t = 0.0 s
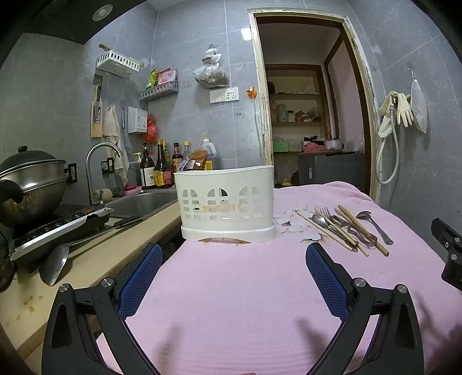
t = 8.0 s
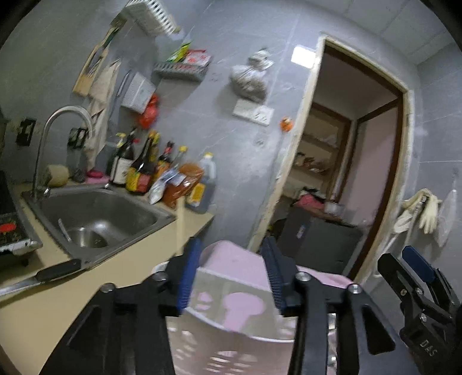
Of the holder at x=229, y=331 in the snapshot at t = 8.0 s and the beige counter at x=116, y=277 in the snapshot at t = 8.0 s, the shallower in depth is the holder.
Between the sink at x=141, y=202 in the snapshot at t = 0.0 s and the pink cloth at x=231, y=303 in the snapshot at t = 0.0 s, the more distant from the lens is the sink.
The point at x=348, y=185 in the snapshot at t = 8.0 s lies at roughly 1.67 meters from the camera.
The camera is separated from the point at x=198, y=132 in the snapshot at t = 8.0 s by 0.83 meters.
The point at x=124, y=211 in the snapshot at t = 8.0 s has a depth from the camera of 0.59 meters.
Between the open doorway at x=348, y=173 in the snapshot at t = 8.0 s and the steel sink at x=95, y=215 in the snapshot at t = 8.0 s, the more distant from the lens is the open doorway.
